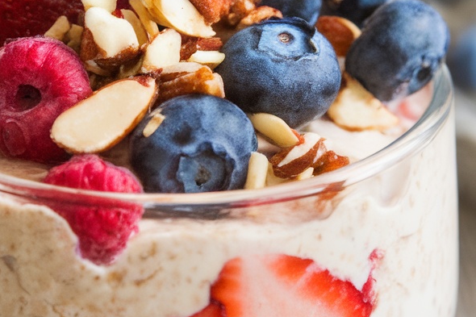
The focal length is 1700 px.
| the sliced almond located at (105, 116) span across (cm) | 0.8 |
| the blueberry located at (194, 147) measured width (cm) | 1.9 |
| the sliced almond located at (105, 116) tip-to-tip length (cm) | 1.7 |
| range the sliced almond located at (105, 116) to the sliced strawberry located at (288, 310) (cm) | 3.9 |
